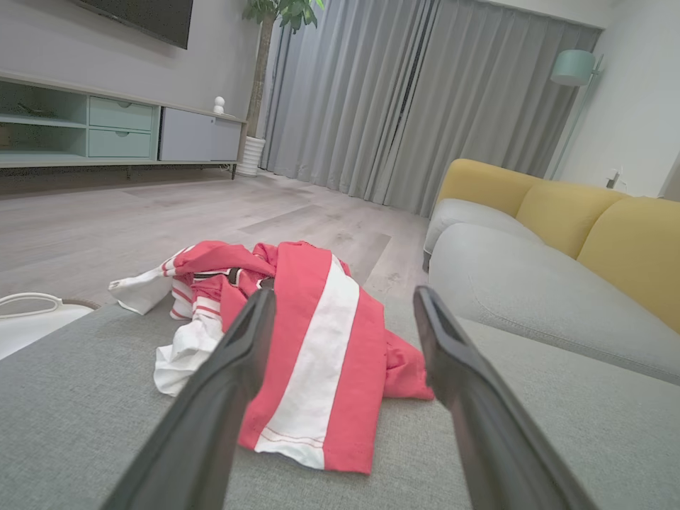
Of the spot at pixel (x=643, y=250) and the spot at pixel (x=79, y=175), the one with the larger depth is the spot at pixel (x=79, y=175).
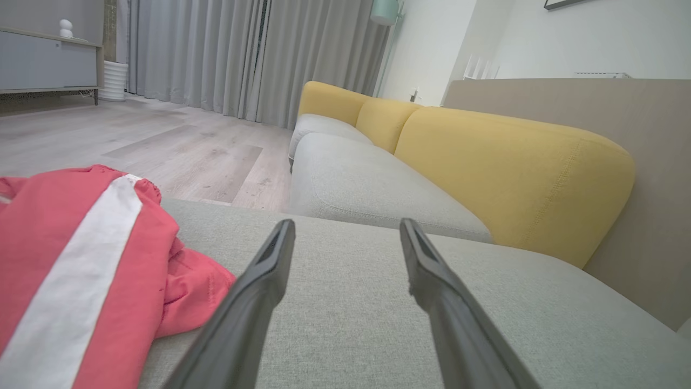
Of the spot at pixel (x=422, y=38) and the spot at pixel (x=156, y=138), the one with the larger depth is the spot at pixel (x=422, y=38).
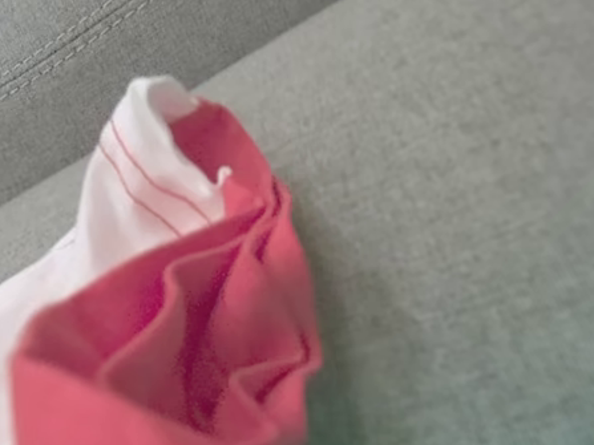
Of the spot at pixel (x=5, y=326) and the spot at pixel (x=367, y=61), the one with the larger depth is the spot at pixel (x=367, y=61).
